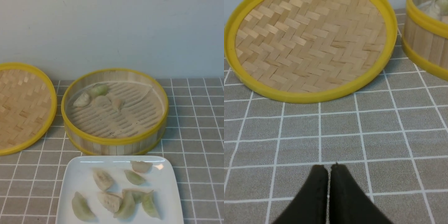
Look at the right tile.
<question>Does pixel (317, 155) lie farther from the camera than pixel (264, 101)?
[A] Yes [B] No</question>
<answer>[B] No</answer>
<question>Tell me which of pixel (413, 98) and pixel (340, 147) is more distant from the lens.
[A] pixel (413, 98) [B] pixel (340, 147)</question>
<answer>[A] pixel (413, 98)</answer>
<question>Which is nearer in depth, pixel (414, 179) or pixel (291, 116)?
[A] pixel (414, 179) [B] pixel (291, 116)</question>
<answer>[A] pixel (414, 179)</answer>
<question>Quick one: depth of pixel (243, 77)?
[A] 25.4 cm [B] 16.8 cm [C] 38.3 cm</question>
<answer>[C] 38.3 cm</answer>
<question>Judging from the image, how far is pixel (414, 179) from pixel (291, 116)?
[A] 7.6 cm [B] 16.5 cm</question>
<answer>[B] 16.5 cm</answer>
<question>How long would a straight line from pixel (340, 147) to pixel (264, 101) be?
[A] 13.4 cm [B] 8.9 cm</question>
<answer>[A] 13.4 cm</answer>
